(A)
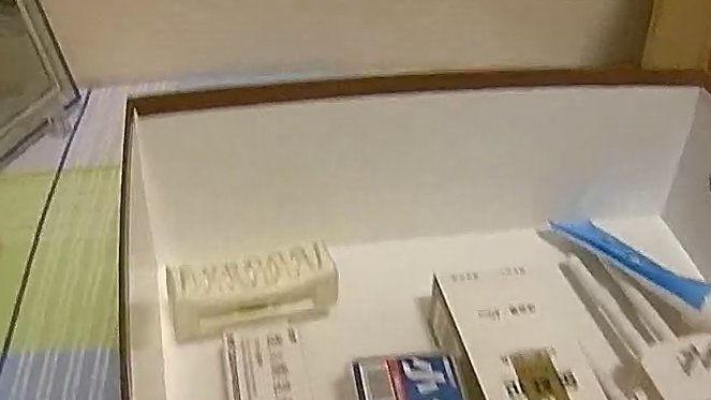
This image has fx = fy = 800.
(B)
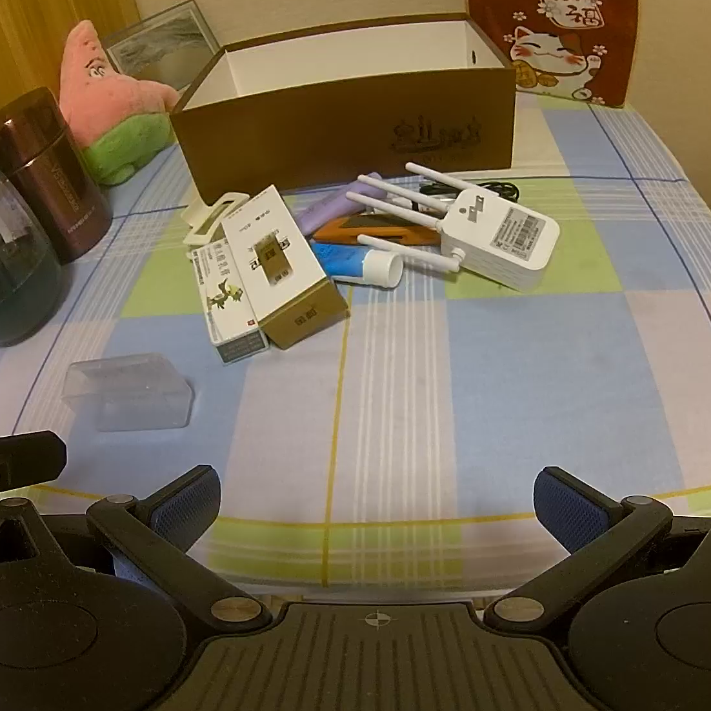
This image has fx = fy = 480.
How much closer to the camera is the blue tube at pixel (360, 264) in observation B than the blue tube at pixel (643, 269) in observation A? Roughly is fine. 8 centimetres.
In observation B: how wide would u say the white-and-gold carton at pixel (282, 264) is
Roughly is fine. Approximately 6 centimetres.
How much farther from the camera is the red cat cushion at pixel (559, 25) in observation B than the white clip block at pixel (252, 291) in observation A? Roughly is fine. 10 centimetres.
